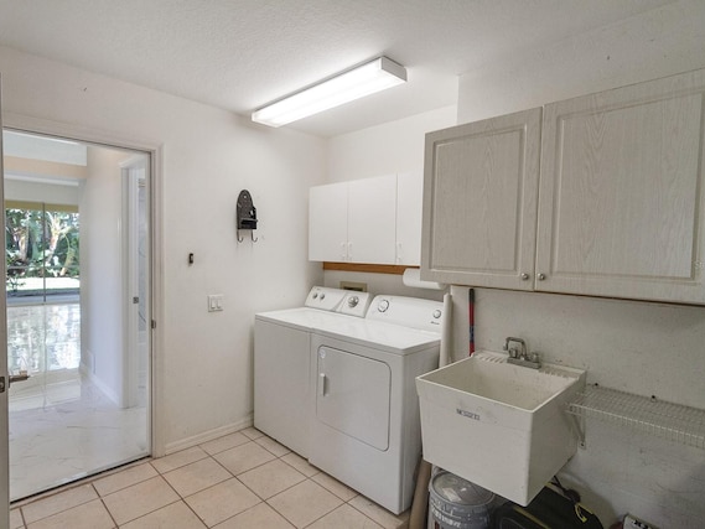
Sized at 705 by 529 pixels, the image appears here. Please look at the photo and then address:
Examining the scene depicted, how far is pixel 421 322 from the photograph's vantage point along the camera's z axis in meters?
2.62

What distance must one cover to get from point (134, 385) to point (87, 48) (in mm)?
2731

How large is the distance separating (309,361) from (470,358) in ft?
3.61

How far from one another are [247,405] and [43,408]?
190cm

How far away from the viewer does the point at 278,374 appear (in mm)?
2883

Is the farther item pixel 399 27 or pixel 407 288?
pixel 407 288

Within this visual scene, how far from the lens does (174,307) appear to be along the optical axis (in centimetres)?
270

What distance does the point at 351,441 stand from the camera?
7.74 feet

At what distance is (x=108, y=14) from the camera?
170 centimetres

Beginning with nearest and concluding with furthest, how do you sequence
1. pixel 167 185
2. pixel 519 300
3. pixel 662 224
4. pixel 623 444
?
1. pixel 662 224
2. pixel 623 444
3. pixel 519 300
4. pixel 167 185

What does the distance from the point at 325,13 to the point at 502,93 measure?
3.37 feet

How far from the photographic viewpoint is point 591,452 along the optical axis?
180 centimetres

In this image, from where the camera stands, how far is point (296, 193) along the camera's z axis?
136 inches

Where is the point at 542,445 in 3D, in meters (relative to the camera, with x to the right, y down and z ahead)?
(0.71, 0.68, 1.48)

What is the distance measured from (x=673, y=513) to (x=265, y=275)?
2765 millimetres

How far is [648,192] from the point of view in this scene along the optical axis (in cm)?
138

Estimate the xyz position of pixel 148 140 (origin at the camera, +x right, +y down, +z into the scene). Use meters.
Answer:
(-1.35, -0.81, 2.52)

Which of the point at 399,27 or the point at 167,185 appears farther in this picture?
the point at 167,185

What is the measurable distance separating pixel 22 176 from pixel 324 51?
5.04 metres

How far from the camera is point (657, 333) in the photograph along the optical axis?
5.36 feet

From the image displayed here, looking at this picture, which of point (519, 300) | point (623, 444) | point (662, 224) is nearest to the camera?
point (662, 224)

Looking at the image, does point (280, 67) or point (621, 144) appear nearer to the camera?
point (621, 144)

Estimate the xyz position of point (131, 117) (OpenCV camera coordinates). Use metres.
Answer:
(-1.41, -0.94, 2.45)
